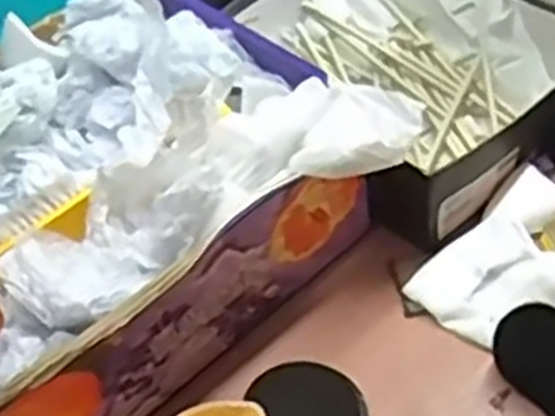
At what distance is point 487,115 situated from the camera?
0.928m

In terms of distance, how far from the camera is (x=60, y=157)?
0.862 meters

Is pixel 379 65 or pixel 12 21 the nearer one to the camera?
pixel 12 21

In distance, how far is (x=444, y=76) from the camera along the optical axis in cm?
96.3

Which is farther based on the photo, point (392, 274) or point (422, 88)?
point (422, 88)

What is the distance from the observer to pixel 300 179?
75.7 centimetres

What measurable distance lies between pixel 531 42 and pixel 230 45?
0.983ft

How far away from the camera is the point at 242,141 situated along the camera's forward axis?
763mm

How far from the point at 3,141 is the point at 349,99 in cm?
28.8

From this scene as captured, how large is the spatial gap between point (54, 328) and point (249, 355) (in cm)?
17.9

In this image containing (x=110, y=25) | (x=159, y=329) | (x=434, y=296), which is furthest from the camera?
(x=110, y=25)

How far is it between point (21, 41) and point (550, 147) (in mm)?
498

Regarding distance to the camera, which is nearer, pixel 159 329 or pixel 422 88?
pixel 159 329

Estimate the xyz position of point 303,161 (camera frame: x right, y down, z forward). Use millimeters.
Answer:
(20, -35, 749)

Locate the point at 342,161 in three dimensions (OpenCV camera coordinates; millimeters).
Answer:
(48, -34, 732)

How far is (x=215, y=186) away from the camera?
741 mm

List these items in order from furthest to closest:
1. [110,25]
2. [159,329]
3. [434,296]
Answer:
[110,25] → [434,296] → [159,329]

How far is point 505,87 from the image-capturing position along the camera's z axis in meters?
0.934

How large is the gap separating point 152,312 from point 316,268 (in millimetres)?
187

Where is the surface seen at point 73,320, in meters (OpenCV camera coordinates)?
(-0.137, 0.076, 0.692)

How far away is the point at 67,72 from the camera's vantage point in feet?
2.927

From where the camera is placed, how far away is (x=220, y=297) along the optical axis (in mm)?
759

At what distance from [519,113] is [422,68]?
0.108m
